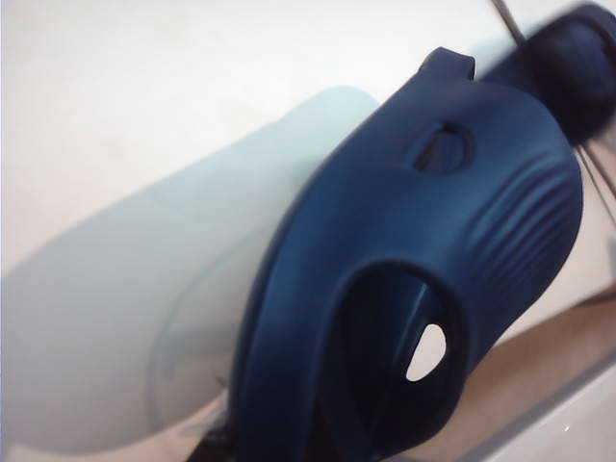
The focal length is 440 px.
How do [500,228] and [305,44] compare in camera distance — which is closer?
[500,228]

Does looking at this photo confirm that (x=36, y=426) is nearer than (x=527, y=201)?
No

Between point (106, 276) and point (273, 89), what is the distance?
159 millimetres

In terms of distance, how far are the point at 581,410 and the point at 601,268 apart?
0.149 meters

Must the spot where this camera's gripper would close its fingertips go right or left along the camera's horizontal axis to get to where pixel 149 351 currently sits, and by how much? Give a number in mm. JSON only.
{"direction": "left", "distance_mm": 76}

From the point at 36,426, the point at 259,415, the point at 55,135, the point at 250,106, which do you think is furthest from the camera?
the point at 250,106

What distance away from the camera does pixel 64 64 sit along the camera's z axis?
0.230 m

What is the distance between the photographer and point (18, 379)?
19.6 centimetres

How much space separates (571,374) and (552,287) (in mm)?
95

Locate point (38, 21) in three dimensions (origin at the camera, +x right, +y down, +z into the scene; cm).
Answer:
(-14.5, -11.0, 22.7)

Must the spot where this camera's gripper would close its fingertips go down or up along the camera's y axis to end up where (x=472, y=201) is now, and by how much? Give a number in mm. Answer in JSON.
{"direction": "up", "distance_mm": 45}

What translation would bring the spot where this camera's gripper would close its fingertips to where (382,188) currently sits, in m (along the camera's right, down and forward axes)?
(0.024, -0.048, 0.003)

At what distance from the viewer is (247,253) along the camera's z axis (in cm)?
26.3

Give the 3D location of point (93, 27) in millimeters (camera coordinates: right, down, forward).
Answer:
(-122, -112, 241)

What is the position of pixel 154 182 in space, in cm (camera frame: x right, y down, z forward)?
(-9.0, -2.8, 24.2)

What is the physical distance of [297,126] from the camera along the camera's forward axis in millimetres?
299

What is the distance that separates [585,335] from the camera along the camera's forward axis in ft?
1.489

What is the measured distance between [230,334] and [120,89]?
150mm

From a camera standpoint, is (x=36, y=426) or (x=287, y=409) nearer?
(x=287, y=409)

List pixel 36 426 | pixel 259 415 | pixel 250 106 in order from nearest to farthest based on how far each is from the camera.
pixel 259 415, pixel 36 426, pixel 250 106

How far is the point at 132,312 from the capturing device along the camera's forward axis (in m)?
0.225

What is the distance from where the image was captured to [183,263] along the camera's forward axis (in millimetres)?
243

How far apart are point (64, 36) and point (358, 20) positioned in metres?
0.212

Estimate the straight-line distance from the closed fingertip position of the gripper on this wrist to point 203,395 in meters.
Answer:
0.158

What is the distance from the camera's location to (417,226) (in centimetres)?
9.5

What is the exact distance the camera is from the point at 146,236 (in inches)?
9.26

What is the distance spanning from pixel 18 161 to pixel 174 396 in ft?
0.457
